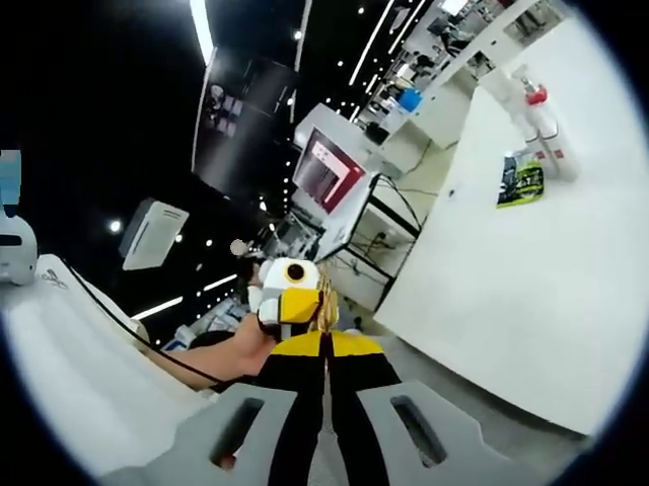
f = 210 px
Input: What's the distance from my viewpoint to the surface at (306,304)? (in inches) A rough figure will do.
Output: approx. 6 in
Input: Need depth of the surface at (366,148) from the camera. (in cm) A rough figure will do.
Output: approx. 430 cm
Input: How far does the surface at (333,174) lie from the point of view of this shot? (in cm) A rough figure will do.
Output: approx. 71 cm
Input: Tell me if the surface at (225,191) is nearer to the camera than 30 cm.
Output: no
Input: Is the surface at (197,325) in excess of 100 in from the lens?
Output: yes
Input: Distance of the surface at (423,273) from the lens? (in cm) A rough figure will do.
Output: approx. 43 cm
